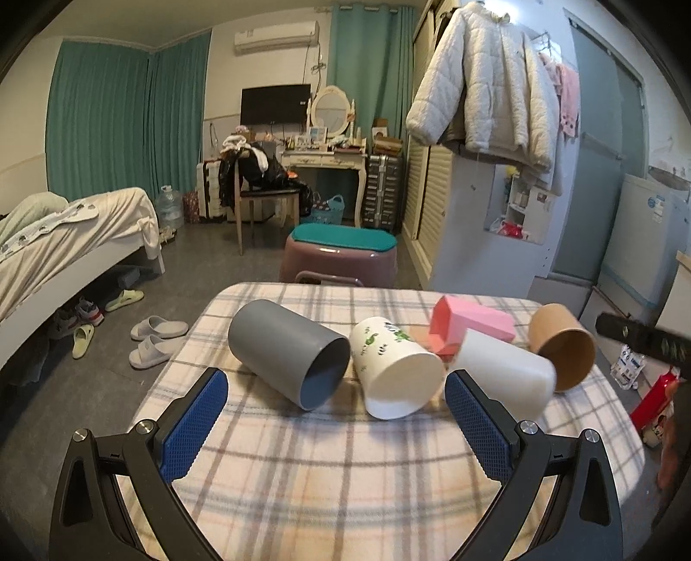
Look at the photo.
Is it the point at [501, 358] or the point at [333, 111] that's farther from the camera?
The point at [333, 111] is more distant.
does the point at [540, 316] sit closer to the lens than the point at [517, 291] does
yes
How far into the scene is the point at [390, 179], counting from the camera?
Roughly 2.07 m.
What's the straight distance from the point at [390, 179] over to the point at [501, 358]?
~2.17 m
Are the camera and the point at [452, 422] separated by more than 0.4 m?
no
Roughly how far is the point at [452, 422] from the point at [333, 111] in the actual scene?
2.67 m or so.
